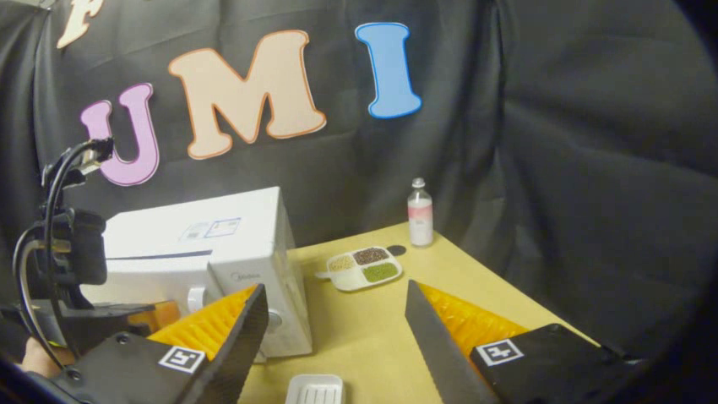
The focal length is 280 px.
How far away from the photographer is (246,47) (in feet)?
1.745

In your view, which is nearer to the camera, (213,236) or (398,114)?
(213,236)

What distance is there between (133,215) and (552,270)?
1.237 m

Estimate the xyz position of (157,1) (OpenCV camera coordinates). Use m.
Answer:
(-0.566, -0.640, 0.389)

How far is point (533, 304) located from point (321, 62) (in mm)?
779

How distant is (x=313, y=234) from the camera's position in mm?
765

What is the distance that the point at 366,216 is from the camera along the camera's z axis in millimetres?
790

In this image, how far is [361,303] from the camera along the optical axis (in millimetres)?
513

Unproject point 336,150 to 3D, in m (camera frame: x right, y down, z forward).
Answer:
(-0.057, -0.153, 0.696)

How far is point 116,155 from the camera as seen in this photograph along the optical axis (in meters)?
0.535

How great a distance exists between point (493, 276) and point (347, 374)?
0.363 m

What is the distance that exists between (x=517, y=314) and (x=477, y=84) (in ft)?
2.359

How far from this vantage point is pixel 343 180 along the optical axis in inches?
28.84

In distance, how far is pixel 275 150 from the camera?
65.4cm

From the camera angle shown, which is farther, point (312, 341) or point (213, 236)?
point (312, 341)

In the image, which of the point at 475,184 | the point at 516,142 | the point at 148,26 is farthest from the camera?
the point at 475,184

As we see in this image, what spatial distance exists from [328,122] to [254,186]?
0.270 meters

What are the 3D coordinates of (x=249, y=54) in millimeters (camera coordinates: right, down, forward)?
(-266, -412, 541)

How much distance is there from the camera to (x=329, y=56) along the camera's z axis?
1.959 ft

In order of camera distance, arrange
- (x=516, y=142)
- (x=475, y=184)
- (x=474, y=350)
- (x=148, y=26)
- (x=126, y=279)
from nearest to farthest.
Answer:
(x=474, y=350)
(x=126, y=279)
(x=148, y=26)
(x=516, y=142)
(x=475, y=184)

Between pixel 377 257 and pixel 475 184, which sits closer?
pixel 377 257

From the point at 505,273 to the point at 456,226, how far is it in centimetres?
34.3

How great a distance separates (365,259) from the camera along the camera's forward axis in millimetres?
646
